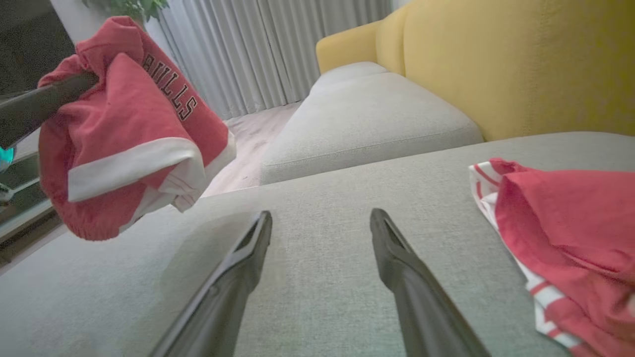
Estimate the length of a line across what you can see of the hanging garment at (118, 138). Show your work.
Real size ≈ 14.8 cm
Opposite edges: (48, 197), (187, 81)
Size in pixels = √((187 - 48)² + (197 - 81)²) = 181 px
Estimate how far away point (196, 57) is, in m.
3.310
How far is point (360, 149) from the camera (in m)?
0.572
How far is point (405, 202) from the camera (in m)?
0.268
